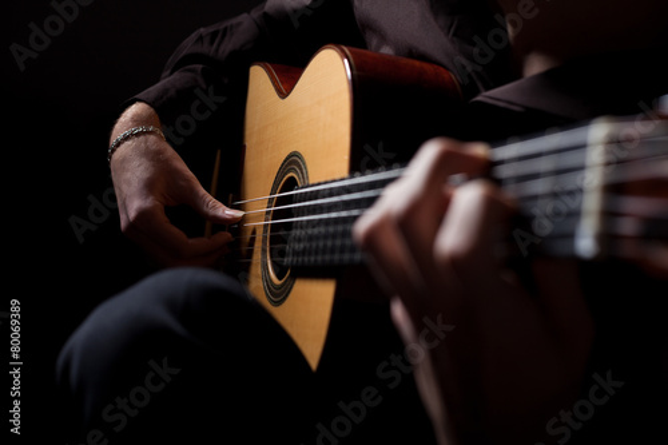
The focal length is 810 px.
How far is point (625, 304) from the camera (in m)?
0.644
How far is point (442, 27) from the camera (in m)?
0.834
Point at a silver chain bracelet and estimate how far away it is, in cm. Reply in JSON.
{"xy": [130, 136], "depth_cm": 98.1}
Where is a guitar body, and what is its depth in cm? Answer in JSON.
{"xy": [323, 153], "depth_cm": 75.2}
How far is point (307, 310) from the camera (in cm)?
73.8
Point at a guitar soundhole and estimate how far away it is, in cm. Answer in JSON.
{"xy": [281, 229], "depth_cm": 80.1}
